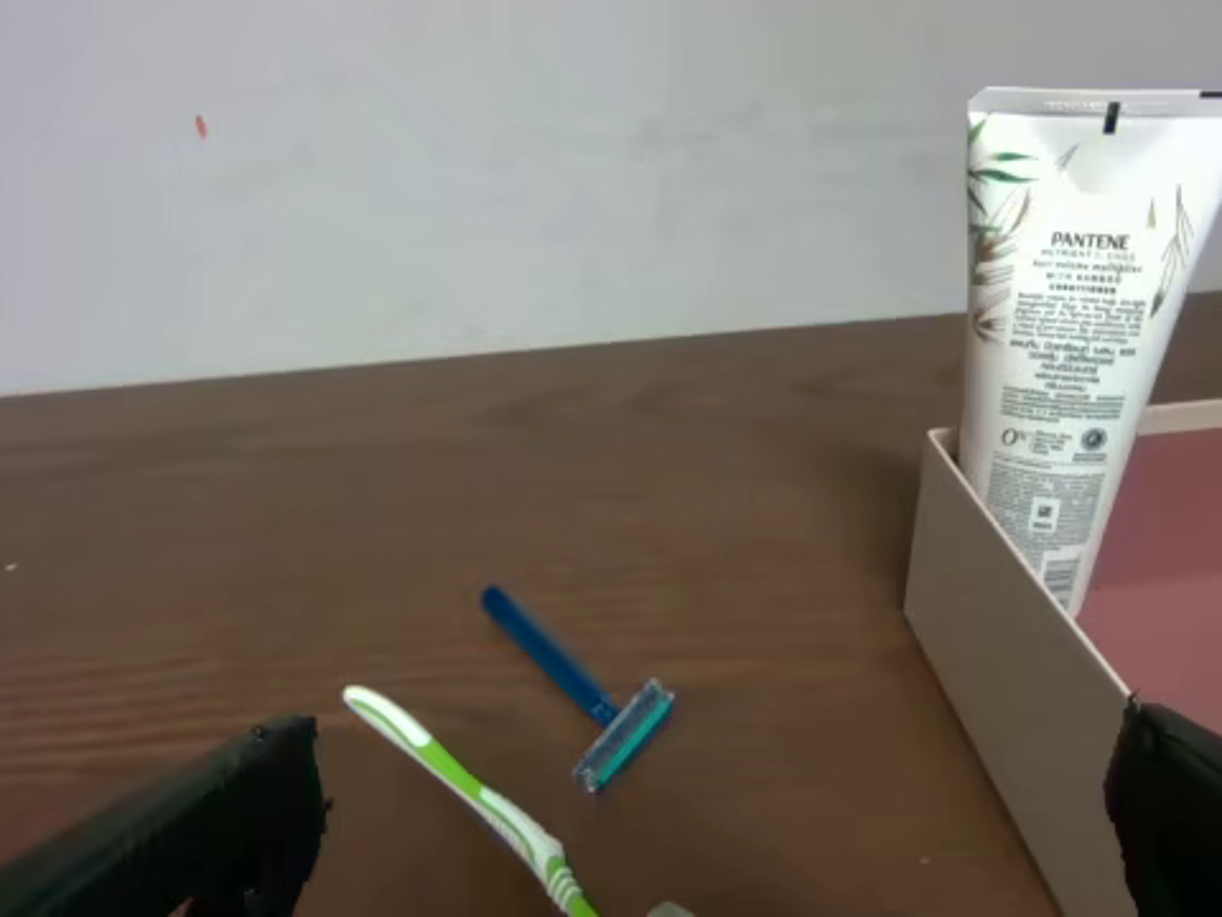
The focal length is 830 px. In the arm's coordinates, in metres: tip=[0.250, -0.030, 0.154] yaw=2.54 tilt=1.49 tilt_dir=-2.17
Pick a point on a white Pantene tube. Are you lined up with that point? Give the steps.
White Pantene tube: pixel (1103, 166)
Spot straight below the gripper: below the image
Offset right in the image ~ 0.112 m
Offset up in the image ~ 0.175 m
Image right, in the arm's axes = (cos(yaw), sin(yaw)) = (cos(2.54), sin(2.54)) = (-0.824, 0.566)
Image up, in the arm's axes = (-sin(yaw), cos(yaw)) = (-0.566, -0.824)
Move = offset right * image right + offset up * image up = 0.112 * (-0.824, 0.566) + 0.175 * (-0.566, -0.824) = (-0.191, -0.081) m
New position = tip + move = (0.250, -0.030) + (-0.191, -0.081) = (0.059, -0.111) m
Distance to move = sqrt((-0.191)**2 + (-0.081)**2) = 0.207 m
Lined up (within 0.02 m)? 0.207 >= 0.02, so no
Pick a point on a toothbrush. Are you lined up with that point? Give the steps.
Toothbrush: pixel (378, 711)
Spot straight below the gripper: below the image
Offset right in the image ~ -0.121 m
Offset up in the image ~ 0.150 m
Image right, in the arm's axes = (cos(yaw), sin(yaw)) = (cos(2.54), sin(2.54)) = (-0.824, 0.566)
Image up, in the arm's axes = (-sin(yaw), cos(yaw)) = (-0.566, -0.824)
Move = offset right * image right + offset up * image up = -0.121 * (-0.824, 0.566) + 0.150 * (-0.566, -0.824) = (0.015, -0.192) m
New position = tip + move = (0.250, -0.030) + (0.015, -0.192) = (0.265, -0.222) m
Distance to move = sqrt(0.015**2 + (-0.192)**2) = 0.193 m
Lined up (within 0.02 m)? 0.193 >= 0.02, so no
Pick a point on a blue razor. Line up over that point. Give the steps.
Blue razor: pixel (632, 724)
Spot straight below the gripper: below the image
Offset right in the image ~ -0.026 m
Offset up in the image ~ 0.145 m
Image right, in the arm's axes = (cos(yaw), sin(yaw)) = (cos(2.54), sin(2.54)) = (-0.824, 0.566)
Image up, in the arm's axes = (-sin(yaw), cos(yaw)) = (-0.566, -0.824)
Move = offset right * image right + offset up * image up = -0.026 * (-0.824, 0.566) + 0.145 * (-0.566, -0.824) = (-0.061, -0.134) m
New position = tip + move = (0.250, -0.030) + (-0.061, -0.134) = (0.189, -0.164) m
Distance to move = sqrt((-0.061)**2 + (-0.134)**2) = 0.147 m
Lined up already (within 0.02 m)? 0.147 >= 0.02, so no
